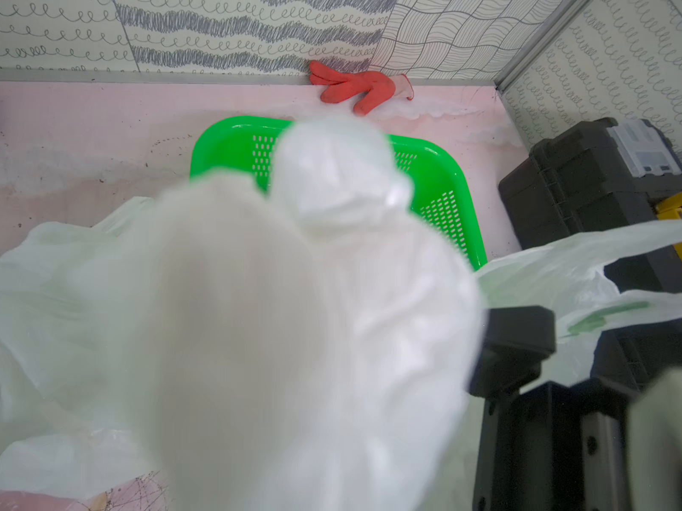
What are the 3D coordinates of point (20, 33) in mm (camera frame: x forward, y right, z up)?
(357, -420, 273)

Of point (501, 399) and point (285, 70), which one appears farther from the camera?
point (285, 70)

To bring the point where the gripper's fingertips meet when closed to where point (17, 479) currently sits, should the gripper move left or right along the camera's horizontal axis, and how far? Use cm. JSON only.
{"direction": "left", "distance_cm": 16.1}

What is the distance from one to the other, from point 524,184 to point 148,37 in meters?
0.651

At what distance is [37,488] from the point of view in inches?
6.03

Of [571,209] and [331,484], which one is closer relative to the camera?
[331,484]

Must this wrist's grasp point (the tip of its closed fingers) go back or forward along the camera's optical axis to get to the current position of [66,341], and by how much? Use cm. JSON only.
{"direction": "forward", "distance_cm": 4.6}

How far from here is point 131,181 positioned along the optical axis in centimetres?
38.0

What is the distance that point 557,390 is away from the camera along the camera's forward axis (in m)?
0.122

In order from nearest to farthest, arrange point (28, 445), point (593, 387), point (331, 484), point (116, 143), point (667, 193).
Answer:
1. point (331, 484)
2. point (593, 387)
3. point (28, 445)
4. point (116, 143)
5. point (667, 193)

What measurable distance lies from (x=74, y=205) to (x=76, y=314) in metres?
0.293

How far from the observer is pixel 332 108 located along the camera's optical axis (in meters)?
0.523

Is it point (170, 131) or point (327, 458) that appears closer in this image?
point (327, 458)

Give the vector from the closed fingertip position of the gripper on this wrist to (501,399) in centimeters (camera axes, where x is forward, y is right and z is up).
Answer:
(4.8, 8.1, -1.8)

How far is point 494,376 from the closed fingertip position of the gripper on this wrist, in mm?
85

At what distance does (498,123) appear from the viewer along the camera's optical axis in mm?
657

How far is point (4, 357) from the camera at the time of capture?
12.2 cm

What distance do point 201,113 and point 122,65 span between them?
138 mm

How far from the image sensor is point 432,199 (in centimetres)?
47.3

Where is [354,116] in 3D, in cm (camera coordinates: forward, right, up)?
(53.4, 2.3, 24.5)

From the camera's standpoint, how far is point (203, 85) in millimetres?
458

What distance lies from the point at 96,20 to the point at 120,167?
0.187m

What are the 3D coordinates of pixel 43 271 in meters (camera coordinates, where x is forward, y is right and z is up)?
(0.145, -0.155, -0.008)

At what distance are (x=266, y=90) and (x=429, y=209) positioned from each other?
0.340 metres

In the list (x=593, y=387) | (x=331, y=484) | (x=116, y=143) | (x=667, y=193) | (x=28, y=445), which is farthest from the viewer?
(x=667, y=193)

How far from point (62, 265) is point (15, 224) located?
0.292m

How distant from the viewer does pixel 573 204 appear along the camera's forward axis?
45.6cm
